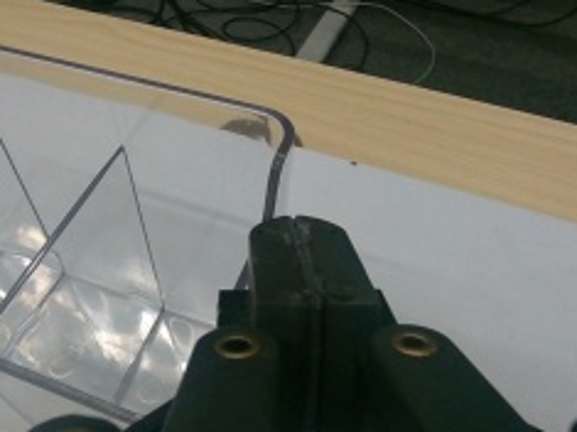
> Which lies at a shorter distance from the camera: the spot at x=536, y=347 or the spot at x=187, y=72?
The spot at x=536, y=347.
> how far between the spot at x=497, y=25 and the spot at x=401, y=163
1.415 meters.
> The spot at x=558, y=28 is how far from the camera?
1.512 meters.
> Report the depth value at the spot at x=457, y=236.
0.218 meters.
> If you measured from the camera, would the spot at x=111, y=263 or the spot at x=401, y=163 be closer?
The spot at x=111, y=263.
> Tell me how far into the scene the spot at x=497, y=25 sits, measured from the camera.
1.506 meters.
